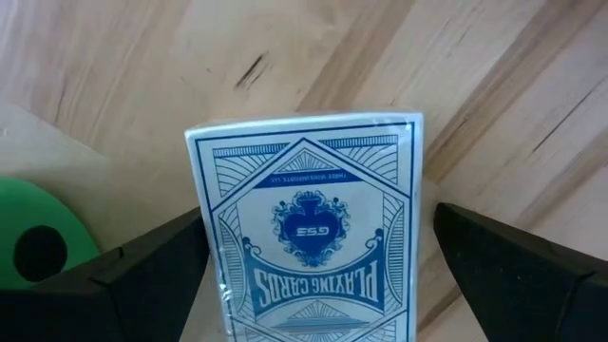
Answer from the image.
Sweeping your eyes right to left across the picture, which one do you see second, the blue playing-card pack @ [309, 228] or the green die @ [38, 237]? the green die
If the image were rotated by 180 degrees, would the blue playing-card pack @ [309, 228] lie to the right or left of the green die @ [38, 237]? left
